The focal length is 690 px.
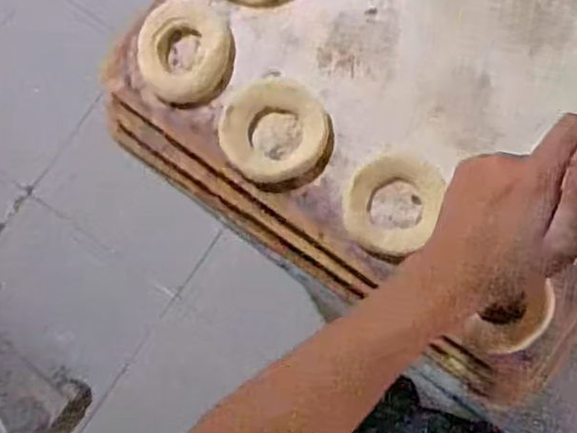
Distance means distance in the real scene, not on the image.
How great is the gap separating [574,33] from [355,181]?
0.710 ft

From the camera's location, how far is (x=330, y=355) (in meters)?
0.441

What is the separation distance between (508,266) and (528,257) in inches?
0.50

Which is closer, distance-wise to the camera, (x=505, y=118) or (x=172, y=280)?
(x=505, y=118)

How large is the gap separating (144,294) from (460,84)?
118.2cm

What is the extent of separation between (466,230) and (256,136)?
210 millimetres

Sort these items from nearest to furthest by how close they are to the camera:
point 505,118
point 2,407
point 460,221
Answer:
point 460,221, point 505,118, point 2,407

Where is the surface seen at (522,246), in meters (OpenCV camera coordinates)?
(0.136, 0.017, 0.385)

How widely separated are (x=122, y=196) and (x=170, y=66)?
1102mm

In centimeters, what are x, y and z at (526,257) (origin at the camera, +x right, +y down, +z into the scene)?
(13.8, 2.4, 38.7)

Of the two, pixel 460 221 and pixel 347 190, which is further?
pixel 347 190

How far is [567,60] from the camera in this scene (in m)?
0.526

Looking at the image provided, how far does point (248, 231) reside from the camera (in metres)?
0.589

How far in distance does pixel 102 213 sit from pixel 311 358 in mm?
1292

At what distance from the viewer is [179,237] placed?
1.618 m

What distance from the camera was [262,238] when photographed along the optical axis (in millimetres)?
582

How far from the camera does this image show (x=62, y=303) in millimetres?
1613

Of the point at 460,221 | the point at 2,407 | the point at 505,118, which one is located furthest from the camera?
the point at 2,407

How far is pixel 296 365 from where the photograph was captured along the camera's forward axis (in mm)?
445

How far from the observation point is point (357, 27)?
55.6cm

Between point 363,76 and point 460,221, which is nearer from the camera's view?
point 460,221

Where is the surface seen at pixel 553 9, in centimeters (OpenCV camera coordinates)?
(21.6, -16.9, 53.5)

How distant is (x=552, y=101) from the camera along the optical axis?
52.1 cm
